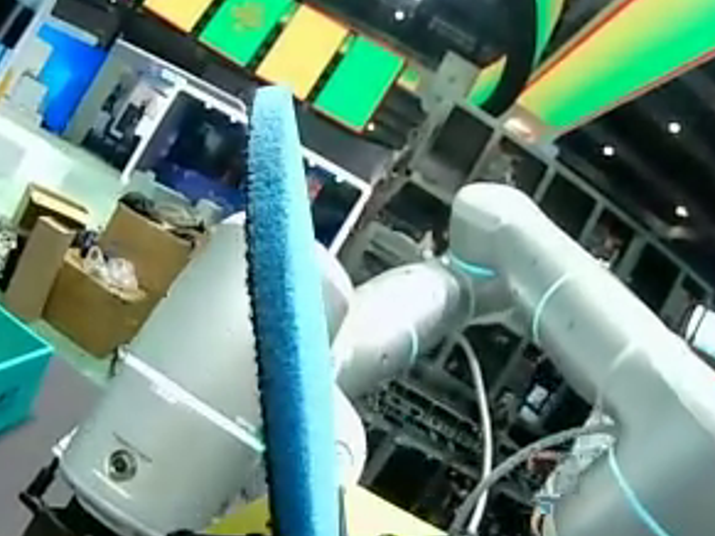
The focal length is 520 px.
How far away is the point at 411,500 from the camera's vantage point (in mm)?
2458

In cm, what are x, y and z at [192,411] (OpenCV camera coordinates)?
(-7.8, 6.8, 23.2)

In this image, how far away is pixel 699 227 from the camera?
705.1 cm

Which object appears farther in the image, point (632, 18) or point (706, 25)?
point (632, 18)

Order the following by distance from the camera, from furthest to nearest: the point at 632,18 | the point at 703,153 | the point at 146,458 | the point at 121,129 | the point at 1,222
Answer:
1. the point at 121,129
2. the point at 703,153
3. the point at 632,18
4. the point at 1,222
5. the point at 146,458

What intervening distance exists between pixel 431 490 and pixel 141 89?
6.710m

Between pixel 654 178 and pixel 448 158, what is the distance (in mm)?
6311

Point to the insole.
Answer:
(293,446)

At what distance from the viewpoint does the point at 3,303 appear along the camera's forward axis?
2.536 meters

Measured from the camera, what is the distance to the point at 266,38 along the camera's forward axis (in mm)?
7110

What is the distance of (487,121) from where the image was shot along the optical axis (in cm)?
230.1

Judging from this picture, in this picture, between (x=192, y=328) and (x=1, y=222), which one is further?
(x=1, y=222)

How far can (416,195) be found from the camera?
249.0 cm

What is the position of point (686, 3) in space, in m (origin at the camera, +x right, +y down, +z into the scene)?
(3.003, -2.452, 3.602)

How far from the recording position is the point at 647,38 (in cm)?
429.0

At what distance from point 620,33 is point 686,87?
147.5 centimetres

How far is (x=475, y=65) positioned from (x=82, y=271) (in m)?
6.350

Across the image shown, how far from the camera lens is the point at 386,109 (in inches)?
293.18
